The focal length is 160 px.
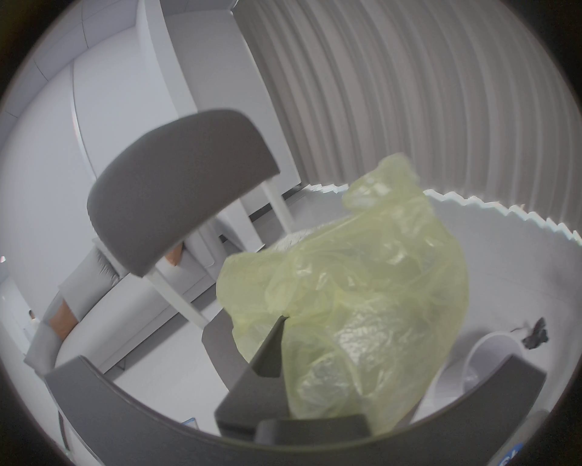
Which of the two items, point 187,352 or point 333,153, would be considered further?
point 333,153

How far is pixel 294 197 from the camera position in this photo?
2.00m

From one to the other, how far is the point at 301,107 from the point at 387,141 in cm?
96.1

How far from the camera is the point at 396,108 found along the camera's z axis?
850mm

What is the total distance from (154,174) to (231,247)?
1307 millimetres

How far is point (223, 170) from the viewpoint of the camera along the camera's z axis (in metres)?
0.27

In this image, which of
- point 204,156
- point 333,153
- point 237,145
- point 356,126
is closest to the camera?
point 204,156

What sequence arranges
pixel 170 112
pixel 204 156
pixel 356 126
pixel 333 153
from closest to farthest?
pixel 204 156
pixel 170 112
pixel 356 126
pixel 333 153

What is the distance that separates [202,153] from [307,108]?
162.9 centimetres

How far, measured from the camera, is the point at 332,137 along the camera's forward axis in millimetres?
1395

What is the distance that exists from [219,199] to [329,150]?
1560 millimetres

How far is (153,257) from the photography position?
0.670 feet

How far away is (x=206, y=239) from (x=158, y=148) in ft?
2.24

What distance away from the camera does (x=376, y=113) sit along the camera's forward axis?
961mm

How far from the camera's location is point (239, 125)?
11.33 inches

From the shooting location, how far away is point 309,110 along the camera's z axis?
136.1 centimetres

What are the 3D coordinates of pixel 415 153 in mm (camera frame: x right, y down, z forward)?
(950, -614, 933)

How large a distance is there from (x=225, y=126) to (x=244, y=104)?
5.627 ft

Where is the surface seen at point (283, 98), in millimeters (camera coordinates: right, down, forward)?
(-87, -1540, 1449)

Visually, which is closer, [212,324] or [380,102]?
[212,324]

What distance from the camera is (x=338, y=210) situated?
1367mm

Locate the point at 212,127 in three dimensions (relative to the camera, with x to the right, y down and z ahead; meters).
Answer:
(-0.156, -0.209, 0.251)

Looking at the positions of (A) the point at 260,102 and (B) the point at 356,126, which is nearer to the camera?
(B) the point at 356,126
